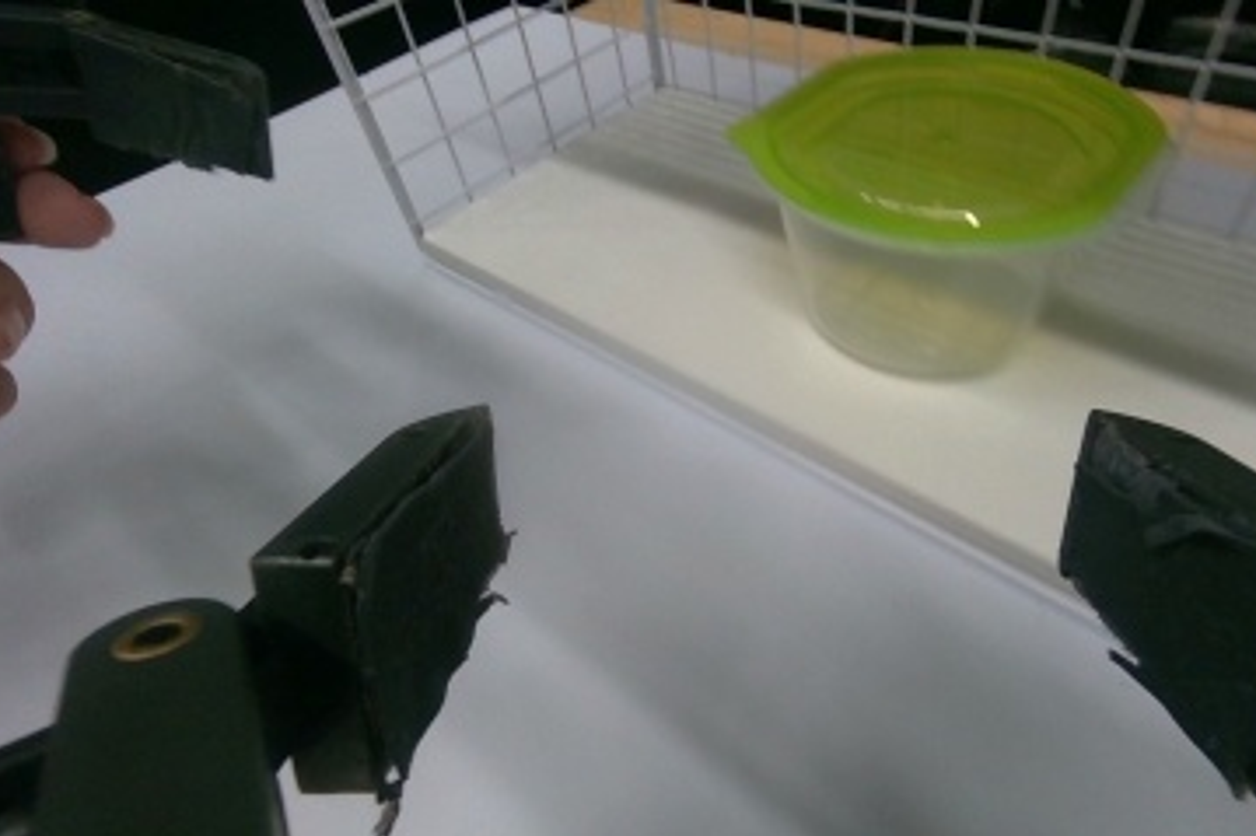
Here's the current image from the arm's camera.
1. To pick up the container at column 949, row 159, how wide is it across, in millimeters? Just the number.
92
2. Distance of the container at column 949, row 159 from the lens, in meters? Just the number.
0.208
